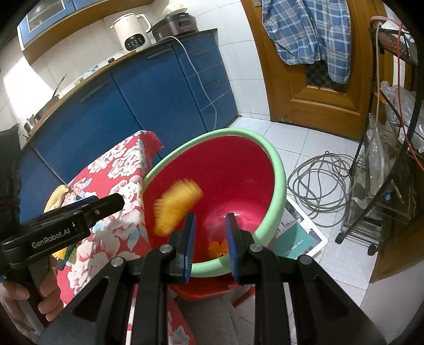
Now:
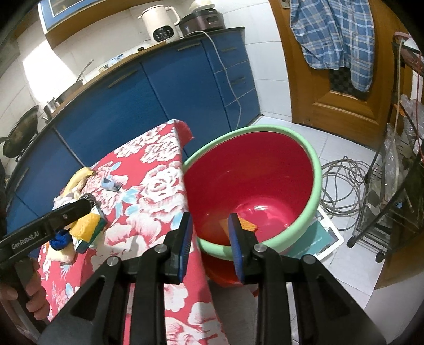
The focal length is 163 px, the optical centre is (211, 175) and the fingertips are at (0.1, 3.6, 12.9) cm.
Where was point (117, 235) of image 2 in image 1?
[86, 252]
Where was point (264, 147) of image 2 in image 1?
[228, 152]
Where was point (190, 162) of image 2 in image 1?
[152, 174]
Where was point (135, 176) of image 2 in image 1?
[102, 192]
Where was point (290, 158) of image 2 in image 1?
[255, 161]
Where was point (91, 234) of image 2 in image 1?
[64, 252]
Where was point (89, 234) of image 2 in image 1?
[63, 252]
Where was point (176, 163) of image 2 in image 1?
[136, 178]
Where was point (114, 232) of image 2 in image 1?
[84, 249]
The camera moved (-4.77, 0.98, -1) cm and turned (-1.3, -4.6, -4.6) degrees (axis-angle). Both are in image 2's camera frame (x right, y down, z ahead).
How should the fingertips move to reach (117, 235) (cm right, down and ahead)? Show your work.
In image 1: (86, 252)
Lens distortion: too large to triangulate
Depth by eye ≈ 21.3 cm
Right of the camera ≈ -14.8 cm
Down from the camera ≈ 9.4 cm
From the fingertips = (right, down, depth) − fingertips = (-14.8, 9.4, 21.3) − (0.1, 3.6, 12.9) = (-14.9, 5.8, 8.4) cm
Between the fingers? no
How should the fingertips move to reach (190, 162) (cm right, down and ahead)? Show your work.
In image 1: (152, 174)
Lens distortion: too large to triangulate
Depth by eye ≈ 32.2 cm
Right of the camera = (x − centre x) × depth ÷ focal length = (190 − 211) × 32.2 ÷ 163 = -4.1 cm
Down from the camera = (y − centre y) × depth ÷ focal length = (162 − 175) × 32.2 ÷ 163 = -2.6 cm
From the fingertips = (right, down, depth) − fingertips = (-4.1, -2.6, 32.2) − (0.1, 3.6, 12.9) = (-4.2, -6.2, 19.3) cm
Between the fingers? no
